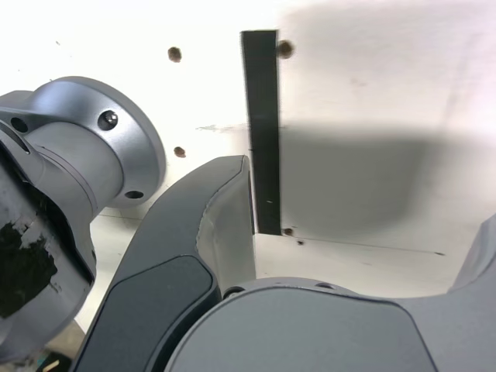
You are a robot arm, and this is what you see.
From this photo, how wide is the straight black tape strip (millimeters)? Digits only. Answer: 19
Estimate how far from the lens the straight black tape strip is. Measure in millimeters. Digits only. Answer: 190
